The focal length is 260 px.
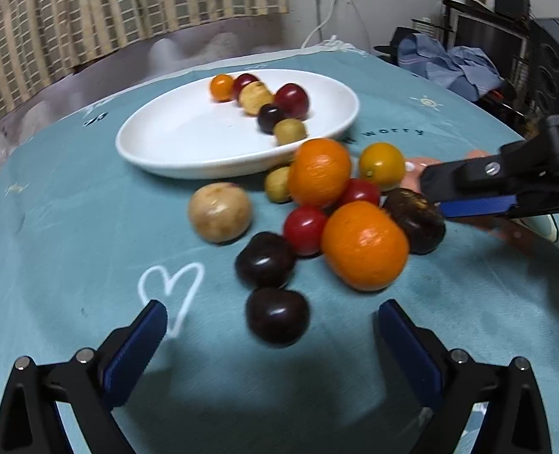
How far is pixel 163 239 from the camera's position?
0.164 meters

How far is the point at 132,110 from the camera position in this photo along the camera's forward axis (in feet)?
1.081

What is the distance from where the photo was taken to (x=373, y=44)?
1022 mm

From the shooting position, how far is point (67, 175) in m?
0.232

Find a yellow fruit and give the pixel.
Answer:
(381,164)

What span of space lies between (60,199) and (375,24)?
4.711 ft

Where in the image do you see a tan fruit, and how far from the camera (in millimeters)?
[220,211], 145 millimeters

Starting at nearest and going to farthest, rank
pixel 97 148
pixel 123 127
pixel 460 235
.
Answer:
pixel 460 235, pixel 123 127, pixel 97 148

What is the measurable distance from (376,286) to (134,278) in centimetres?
14.1

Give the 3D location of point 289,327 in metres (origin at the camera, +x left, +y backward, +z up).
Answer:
(-0.004, -0.106, -0.043)

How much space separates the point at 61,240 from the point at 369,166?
25.6cm

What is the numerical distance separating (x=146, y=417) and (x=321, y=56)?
595 mm

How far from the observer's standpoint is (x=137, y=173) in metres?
0.219

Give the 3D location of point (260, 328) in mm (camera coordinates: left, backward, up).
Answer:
(8, -107, -44)

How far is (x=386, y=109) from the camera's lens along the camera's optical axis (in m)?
0.281

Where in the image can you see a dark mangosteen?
(415, 219)

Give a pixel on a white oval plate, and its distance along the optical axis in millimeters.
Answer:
[196, 145], 238 millimeters

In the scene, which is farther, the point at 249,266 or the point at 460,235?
the point at 460,235

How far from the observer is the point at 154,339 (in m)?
0.092

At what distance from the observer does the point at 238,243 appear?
0.160m

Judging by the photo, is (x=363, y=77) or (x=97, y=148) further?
(x=363, y=77)
